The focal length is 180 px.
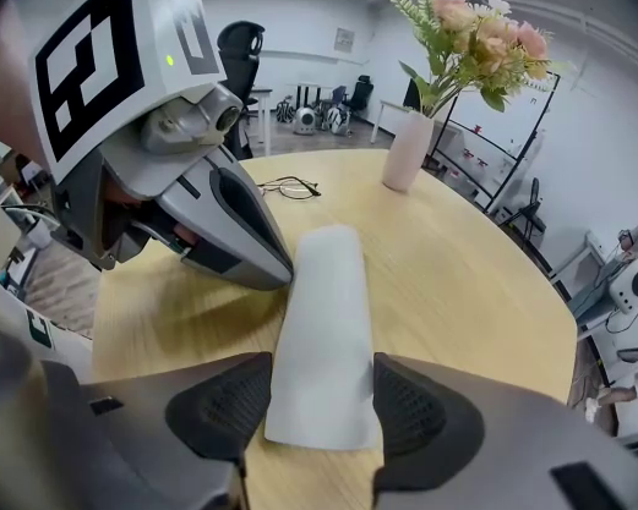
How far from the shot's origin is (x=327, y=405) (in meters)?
0.084

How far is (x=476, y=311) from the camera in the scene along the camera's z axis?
15.9 centimetres

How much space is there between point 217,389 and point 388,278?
16.6 centimetres

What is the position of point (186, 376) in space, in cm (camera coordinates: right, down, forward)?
(-5.0, 4.5, 5.3)

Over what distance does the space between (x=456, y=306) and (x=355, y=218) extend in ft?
0.514

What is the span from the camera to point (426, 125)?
21.9cm

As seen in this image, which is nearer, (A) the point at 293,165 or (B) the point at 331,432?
(B) the point at 331,432

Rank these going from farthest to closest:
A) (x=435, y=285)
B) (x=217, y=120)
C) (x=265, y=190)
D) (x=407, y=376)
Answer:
(x=265, y=190) → (x=435, y=285) → (x=217, y=120) → (x=407, y=376)

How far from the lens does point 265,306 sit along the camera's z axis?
0.148 m

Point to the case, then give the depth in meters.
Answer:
(325, 313), 0.134 meters

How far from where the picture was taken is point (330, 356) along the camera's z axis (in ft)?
0.326

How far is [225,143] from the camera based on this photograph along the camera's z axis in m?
0.941

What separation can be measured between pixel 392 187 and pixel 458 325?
24.0cm

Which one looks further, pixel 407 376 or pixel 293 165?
pixel 293 165

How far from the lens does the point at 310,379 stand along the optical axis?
9.3 cm

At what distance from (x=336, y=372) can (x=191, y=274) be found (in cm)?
15.6

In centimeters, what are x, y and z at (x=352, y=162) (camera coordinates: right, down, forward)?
(6.9, -19.8, 37.0)

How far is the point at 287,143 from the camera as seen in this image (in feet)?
8.384
